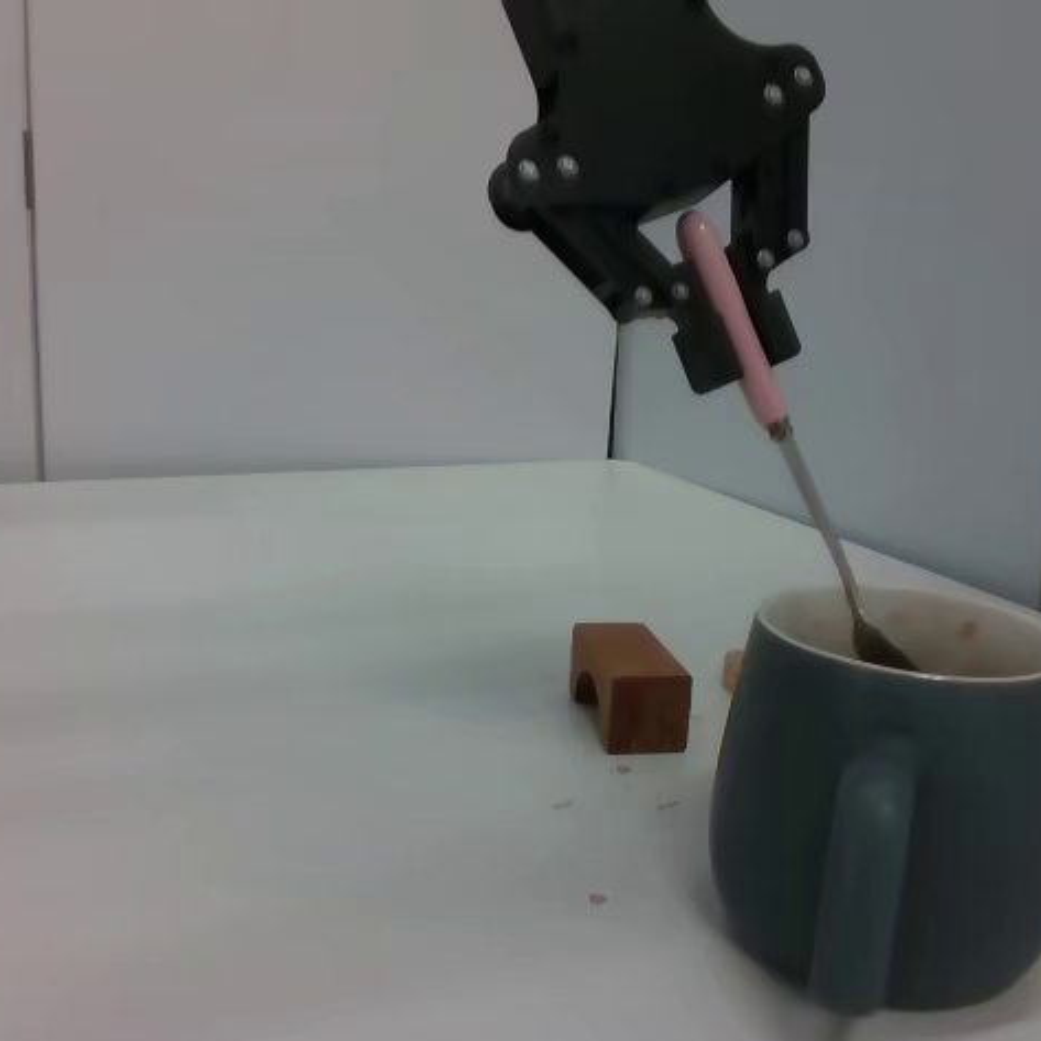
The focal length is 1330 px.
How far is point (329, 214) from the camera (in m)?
0.871
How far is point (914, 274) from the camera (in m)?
0.760
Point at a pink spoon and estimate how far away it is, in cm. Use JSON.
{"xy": [764, 397], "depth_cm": 36.5}
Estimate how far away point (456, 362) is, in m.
0.939
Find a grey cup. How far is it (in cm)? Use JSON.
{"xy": [896, 837], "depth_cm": 29.2}
